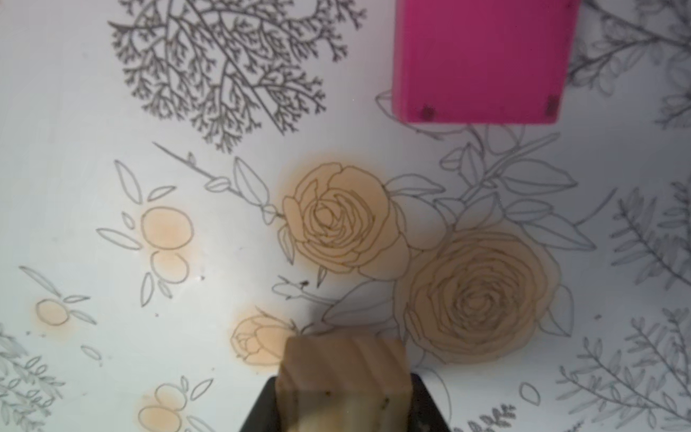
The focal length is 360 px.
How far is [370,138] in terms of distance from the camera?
8.0cm

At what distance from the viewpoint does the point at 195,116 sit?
78 millimetres

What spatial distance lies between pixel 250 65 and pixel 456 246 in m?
0.063

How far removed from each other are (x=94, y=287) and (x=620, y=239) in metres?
0.134

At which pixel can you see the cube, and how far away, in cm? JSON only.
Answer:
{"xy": [343, 385], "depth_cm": 7.9}

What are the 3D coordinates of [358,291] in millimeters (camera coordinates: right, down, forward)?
(3, 18, 94)

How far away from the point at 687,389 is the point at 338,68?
0.129 m

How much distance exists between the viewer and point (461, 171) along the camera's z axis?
83mm

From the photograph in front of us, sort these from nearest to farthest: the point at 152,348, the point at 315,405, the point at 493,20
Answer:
the point at 493,20
the point at 315,405
the point at 152,348

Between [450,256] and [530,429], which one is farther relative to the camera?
[530,429]

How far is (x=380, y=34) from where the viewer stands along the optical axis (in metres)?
0.072

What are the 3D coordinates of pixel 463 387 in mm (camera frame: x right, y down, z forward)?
(34, 45, 106)

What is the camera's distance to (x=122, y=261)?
91 millimetres

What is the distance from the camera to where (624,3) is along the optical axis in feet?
0.230

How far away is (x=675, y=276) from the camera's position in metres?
0.093

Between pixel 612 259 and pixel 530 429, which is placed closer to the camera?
pixel 612 259

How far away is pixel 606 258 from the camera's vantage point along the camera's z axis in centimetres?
9.1

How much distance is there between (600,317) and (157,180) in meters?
0.118
